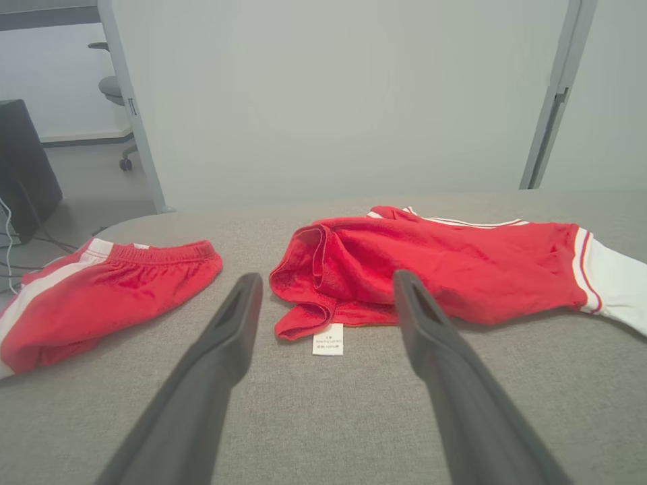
Q1. Is the computer tower at (11, 167) less than 0.8 m from the camera?
A1. Nope

Q2. camera distance: pixel (538, 295) less than pixel (259, 384)?
A2. Nope

Q3. Please compute the straight-line distance between the computer tower at (11, 167) and the shirt at (442, 270). (in metres)
A3. About 1.612 m

Q4. How much depth separates pixel (406, 262) from pixel (55, 253) (metres)?
A4. About 0.904 m

Q5. Compared with the shirt at (442, 270), is pixel (275, 131) closer to the camera?
A5. Nope

Q6. Please report the distance between the lens and pixel (258, 372). (in metres)
A6. About 0.256 m

